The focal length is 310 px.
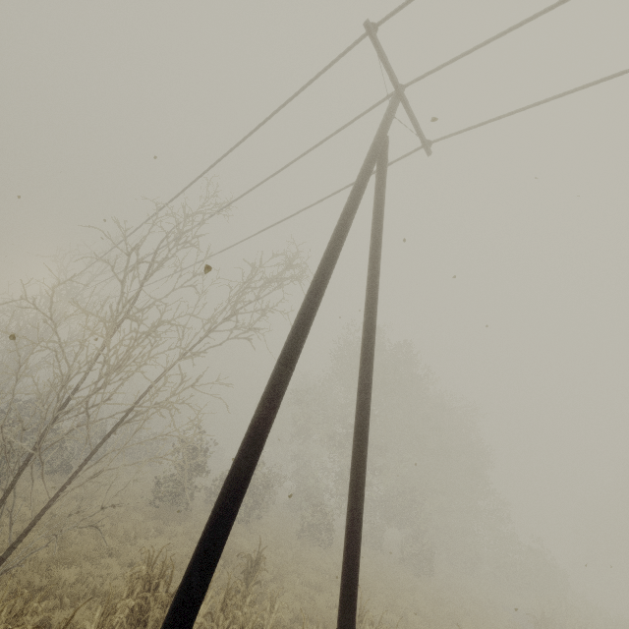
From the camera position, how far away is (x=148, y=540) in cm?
1213

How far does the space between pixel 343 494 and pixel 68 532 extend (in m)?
18.1

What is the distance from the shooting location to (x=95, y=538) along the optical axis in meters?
10.6

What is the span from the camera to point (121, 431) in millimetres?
24219

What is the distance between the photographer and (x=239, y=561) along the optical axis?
12219 mm

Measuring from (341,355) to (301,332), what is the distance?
83.6 feet

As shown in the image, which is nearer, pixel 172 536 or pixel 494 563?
pixel 172 536

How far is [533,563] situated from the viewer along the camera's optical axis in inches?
1058

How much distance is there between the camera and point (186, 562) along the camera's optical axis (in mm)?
10625

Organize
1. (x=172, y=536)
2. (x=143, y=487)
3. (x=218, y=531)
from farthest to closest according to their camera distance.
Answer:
1. (x=143, y=487)
2. (x=172, y=536)
3. (x=218, y=531)

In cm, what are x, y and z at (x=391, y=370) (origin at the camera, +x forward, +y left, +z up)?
(2661, -653, -470)

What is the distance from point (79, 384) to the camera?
8125mm

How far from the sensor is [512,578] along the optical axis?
2567 centimetres

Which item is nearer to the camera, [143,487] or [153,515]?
[153,515]

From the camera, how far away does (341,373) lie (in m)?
30.1

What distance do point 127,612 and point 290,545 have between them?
13.4 m

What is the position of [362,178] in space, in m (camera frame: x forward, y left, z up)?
(5.53, -0.84, 2.39)

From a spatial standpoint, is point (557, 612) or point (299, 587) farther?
point (557, 612)

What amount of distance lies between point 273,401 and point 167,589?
579cm

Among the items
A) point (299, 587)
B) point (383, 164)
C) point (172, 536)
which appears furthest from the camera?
point (172, 536)
